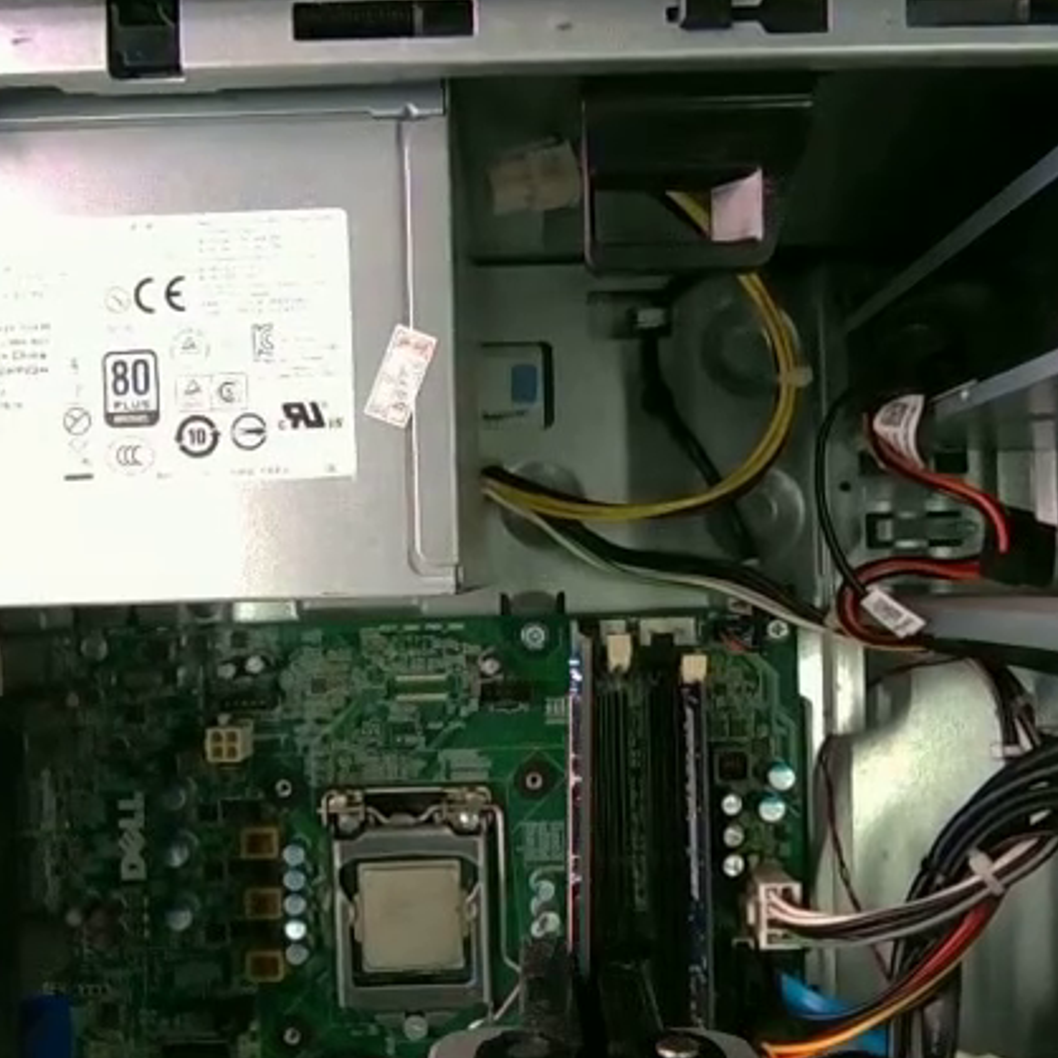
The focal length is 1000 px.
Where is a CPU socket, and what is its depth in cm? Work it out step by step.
Location: (408, 859)
Endpoints: (408, 790), (408, 1011)
Span in pixels = 1011 - 790 = 221 px
Actual span ≈ 6.6 cm
Depth = focal length × actual span / span in pixels = 1000 × 6.6 / 221 = 29.9 cm
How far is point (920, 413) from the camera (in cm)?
23.9
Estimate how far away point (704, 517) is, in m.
0.310
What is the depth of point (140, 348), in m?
0.159
